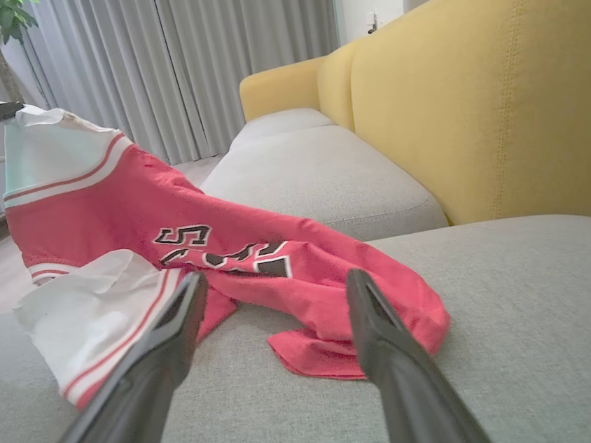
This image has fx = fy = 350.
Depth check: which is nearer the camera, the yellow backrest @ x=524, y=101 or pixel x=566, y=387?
Pixel x=566, y=387.
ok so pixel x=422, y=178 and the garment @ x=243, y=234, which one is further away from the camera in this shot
Pixel x=422, y=178.
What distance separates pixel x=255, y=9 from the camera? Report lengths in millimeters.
3180 mm.
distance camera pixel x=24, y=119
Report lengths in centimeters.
30.9 cm.
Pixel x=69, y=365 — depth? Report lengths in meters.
0.238 m.
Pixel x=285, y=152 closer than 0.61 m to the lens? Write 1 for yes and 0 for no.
0
